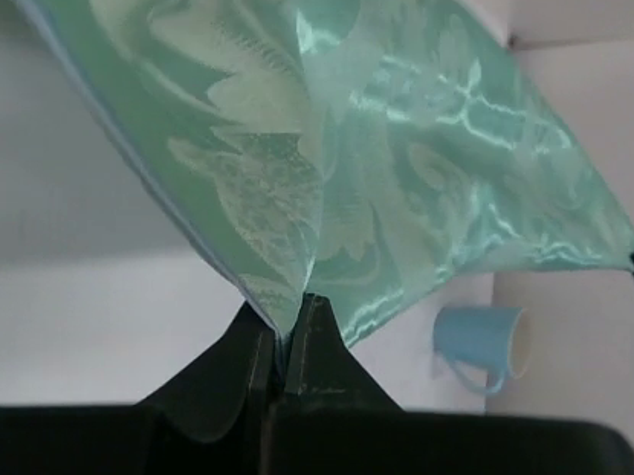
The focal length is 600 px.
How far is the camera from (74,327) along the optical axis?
0.360 metres

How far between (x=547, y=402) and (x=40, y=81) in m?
0.870

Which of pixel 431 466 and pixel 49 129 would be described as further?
pixel 49 129

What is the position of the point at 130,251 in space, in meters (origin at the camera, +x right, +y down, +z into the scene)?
(-0.121, 0.009, 0.389)

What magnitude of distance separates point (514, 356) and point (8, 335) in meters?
0.604

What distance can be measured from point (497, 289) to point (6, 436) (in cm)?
101.1

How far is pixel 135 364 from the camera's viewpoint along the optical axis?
1.300 ft

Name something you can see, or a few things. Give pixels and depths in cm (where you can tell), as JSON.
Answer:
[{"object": "cup", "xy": [483, 344], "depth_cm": 71.9}, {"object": "shiny cloth mat", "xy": [342, 142]}]

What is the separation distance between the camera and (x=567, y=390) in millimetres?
925

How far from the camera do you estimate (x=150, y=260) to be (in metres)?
0.401

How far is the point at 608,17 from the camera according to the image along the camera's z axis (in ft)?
2.697

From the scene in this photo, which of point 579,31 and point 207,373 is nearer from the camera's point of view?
point 207,373

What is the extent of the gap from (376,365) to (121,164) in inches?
15.01

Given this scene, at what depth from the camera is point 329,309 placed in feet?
0.426

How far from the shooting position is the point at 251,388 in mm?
87

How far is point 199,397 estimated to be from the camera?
3.23 inches

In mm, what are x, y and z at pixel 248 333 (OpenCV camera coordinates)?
(-13, 18, 113)

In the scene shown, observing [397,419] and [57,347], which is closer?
[397,419]
